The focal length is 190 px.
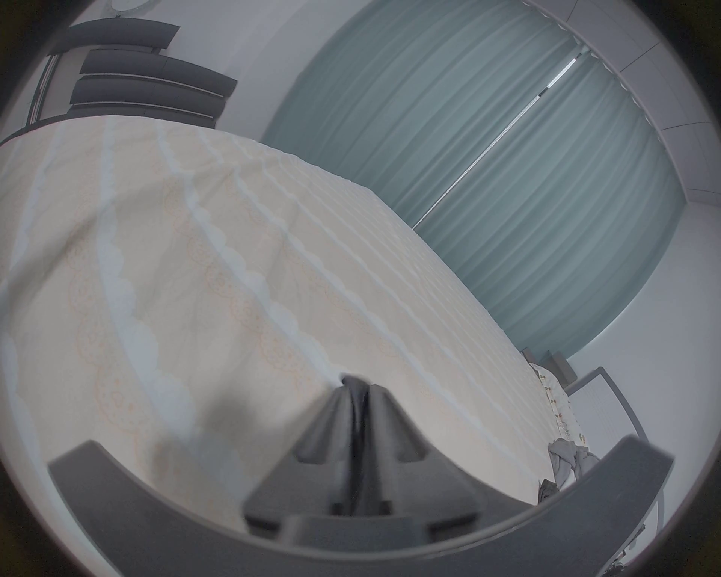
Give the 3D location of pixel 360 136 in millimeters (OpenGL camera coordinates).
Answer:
(14, 1149, -1242)

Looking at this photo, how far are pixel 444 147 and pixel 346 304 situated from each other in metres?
1.435

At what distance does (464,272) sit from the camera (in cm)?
124.6

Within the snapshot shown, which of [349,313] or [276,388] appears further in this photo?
[349,313]

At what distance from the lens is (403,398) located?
0.461 ft

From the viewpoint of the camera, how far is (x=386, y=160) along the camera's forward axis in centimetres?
123.1

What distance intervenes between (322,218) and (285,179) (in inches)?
4.33

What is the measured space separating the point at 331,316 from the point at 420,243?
730 mm

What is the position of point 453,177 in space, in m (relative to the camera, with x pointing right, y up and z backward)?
(0.629, 0.734, -1.107)

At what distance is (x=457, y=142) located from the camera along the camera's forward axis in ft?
3.358

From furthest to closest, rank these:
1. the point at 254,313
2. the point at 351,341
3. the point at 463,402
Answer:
the point at 463,402 > the point at 351,341 > the point at 254,313

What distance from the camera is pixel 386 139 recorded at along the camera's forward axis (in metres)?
1.184

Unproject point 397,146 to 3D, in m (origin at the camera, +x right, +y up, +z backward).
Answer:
(0.275, 1.000, -1.173)

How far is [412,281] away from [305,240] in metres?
0.218

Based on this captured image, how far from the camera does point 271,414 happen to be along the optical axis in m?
0.078

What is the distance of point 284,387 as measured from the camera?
9.2 cm

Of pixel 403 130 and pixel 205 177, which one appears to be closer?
pixel 205 177

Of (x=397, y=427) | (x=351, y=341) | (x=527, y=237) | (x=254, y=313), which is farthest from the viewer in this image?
(x=527, y=237)

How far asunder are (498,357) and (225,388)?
1.978ft

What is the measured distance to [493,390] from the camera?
27.5cm

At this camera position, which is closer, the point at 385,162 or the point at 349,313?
the point at 349,313

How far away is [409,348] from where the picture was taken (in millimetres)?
194

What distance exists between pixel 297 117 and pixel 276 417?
214.5 centimetres
